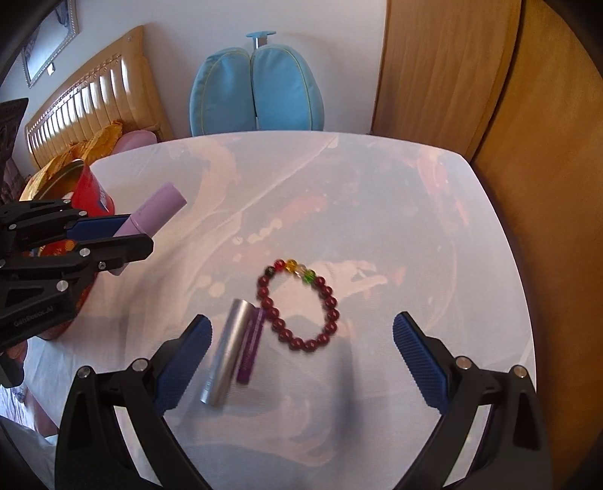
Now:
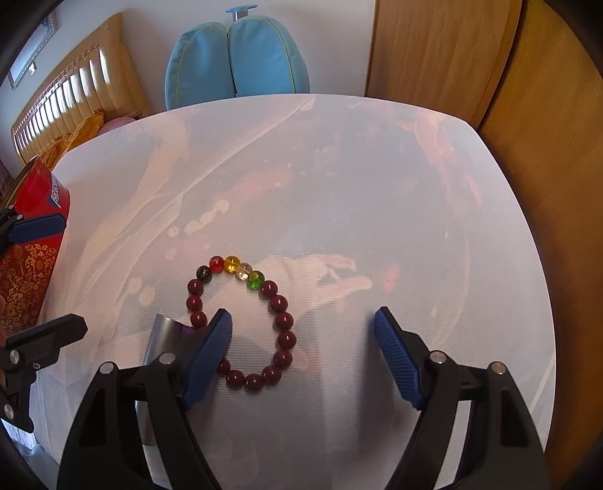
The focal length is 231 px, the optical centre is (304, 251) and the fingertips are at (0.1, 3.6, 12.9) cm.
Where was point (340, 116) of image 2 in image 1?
[359, 155]
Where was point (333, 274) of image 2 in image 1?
[361, 273]
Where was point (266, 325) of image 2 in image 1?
[317, 306]
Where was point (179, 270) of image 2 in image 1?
[245, 269]
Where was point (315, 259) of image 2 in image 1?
[348, 263]
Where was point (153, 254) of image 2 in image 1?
[220, 257]
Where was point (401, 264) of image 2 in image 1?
[407, 267]
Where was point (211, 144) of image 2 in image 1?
[258, 172]
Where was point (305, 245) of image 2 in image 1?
[341, 254]
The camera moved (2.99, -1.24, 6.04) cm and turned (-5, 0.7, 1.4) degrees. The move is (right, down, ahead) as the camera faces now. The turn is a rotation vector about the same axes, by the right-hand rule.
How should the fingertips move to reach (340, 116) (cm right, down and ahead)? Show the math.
Match in image 1: (359, 155)
Lens distortion: too large to triangulate
Depth by eye ~ 21.3 cm
Right of the camera ~ 3.8 cm
Down from the camera ~ -14.3 cm
From the fingertips = (right, down, depth) - fingertips = (3.8, -14.3, 21.3) - (0.1, 3.6, 12.9) = (3.7, -17.9, 8.4) cm
Is that point where the fingertips would close? no
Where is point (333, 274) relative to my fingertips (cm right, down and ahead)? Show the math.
Match in image 1: (361, 273)
Lens distortion: too large to triangulate
Depth by eye ~ 13.5 cm
Right of the camera = (x - centre x) * depth / focal length = (333 - 304) * 13.5 / 231 = 1.7 cm
Down from the camera = (y - centre y) * depth / focal length = (274 - 251) * 13.5 / 231 = 1.3 cm
From the fingertips = (right, down, depth) - fingertips = (1.7, 1.3, 13.5) - (0.1, 3.6, 12.9) = (1.6, -2.3, 0.6) cm
Is that point where the fingertips would close? no
